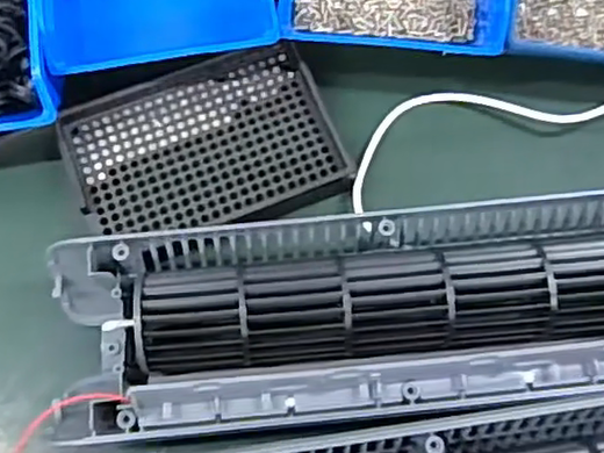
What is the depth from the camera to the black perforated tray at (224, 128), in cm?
39.5
